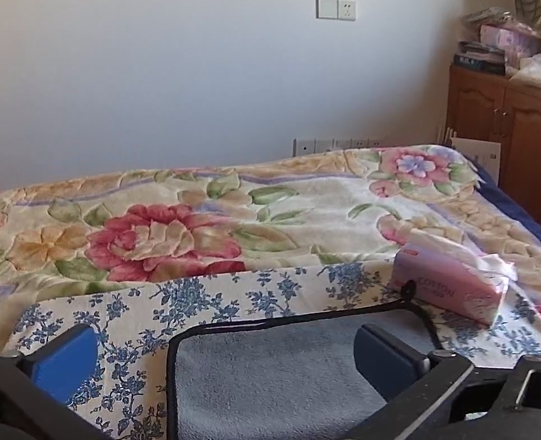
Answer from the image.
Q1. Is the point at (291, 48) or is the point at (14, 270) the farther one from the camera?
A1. The point at (291, 48).

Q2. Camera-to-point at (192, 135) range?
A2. 1.67 m.

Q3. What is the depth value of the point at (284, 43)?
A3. 1.59 m.

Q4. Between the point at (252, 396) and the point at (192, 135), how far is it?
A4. 1.43 m.

